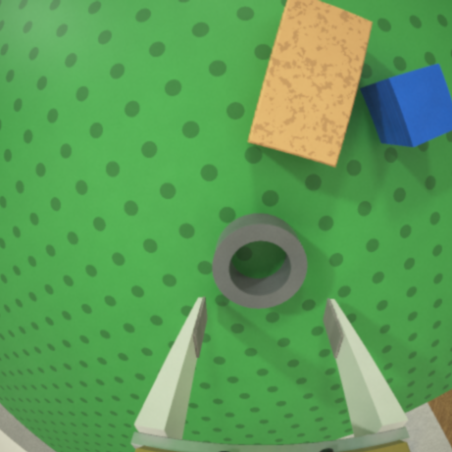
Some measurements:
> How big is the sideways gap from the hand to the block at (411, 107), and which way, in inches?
right 2.4 in
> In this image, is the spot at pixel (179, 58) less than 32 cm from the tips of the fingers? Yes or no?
yes
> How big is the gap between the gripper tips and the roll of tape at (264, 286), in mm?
about 17 mm
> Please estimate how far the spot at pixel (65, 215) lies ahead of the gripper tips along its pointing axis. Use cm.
about 0.7 cm
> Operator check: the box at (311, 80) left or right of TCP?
right
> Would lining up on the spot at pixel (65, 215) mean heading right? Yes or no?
no
